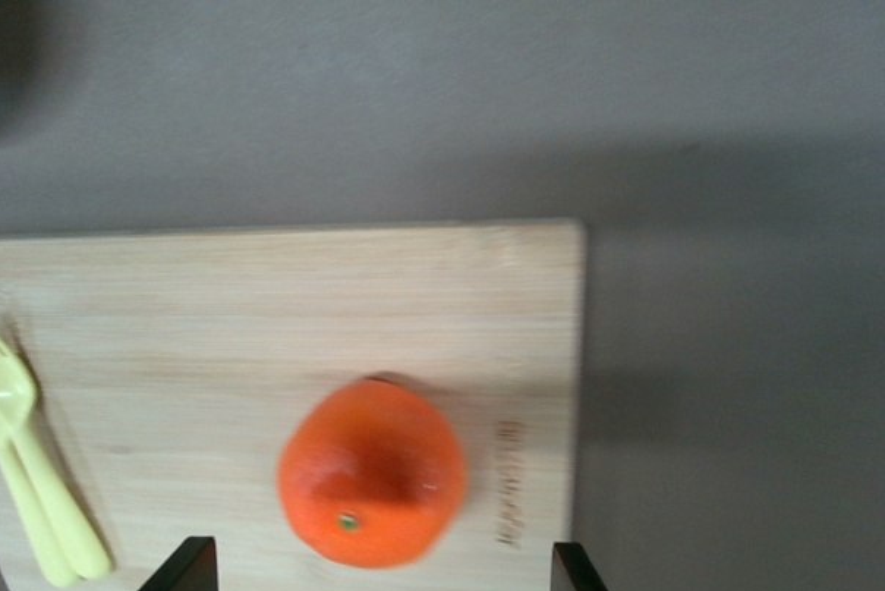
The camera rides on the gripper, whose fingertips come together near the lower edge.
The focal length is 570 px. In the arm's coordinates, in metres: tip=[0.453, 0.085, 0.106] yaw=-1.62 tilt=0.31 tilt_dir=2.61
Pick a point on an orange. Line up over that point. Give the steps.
Orange: at (372, 465)
Where the gripper would land: (410, 485)
Gap right in the picture ≈ -0.014 m
Gap up in the picture ≈ 0.007 m
Picture right, in the arm's axes = (cos(yaw), sin(yaw)) = (cos(-1.62), sin(-1.62)) = (-0.049, -0.999)
Picture up, in the arm's axes = (-sin(yaw), cos(yaw)) = (0.999, -0.049)
Move = gap right × picture right + gap up × picture up = -0.014 × (-0.049, -0.999) + 0.007 × (0.999, -0.049) = (0.008, 0.014) m
New position = tip + move = (0.453, 0.085) + (0.008, 0.014) = (0.461, 0.099) m
Length of the move = √(0.008² + 0.014²) = 0.016 m
Lined up before the move (within 0.02 m)? 0.016 < 0.02, so yes
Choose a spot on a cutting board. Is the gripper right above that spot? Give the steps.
Cutting board: at (179, 351)
Where the gripper would land: (410, 485)
Gap right in the picture ≈ -0.116 m
Gap up in the picture ≈ 0.028 m
Picture right, in the arm's axes = (cos(yaw), sin(yaw)) = (cos(-1.62), sin(-1.62)) = (-0.049, -0.999)
Picture up, in the arm's axes = (-sin(yaw), cos(yaw)) = (0.999, -0.049)
Move = gap right × picture right + gap up × picture up = -0.116 × (-0.049, -0.999) + 0.028 × (0.999, -0.049) = (0.034, 0.115) m
New position = tip + move = (0.453, 0.085) + (0.034, 0.115) = (0.487, 0.200) m
Length of the move = √(0.034² + 0.115²) = 0.120 m
Lined up (within 0.02 m)? 0.120 ≥ 0.02, so no
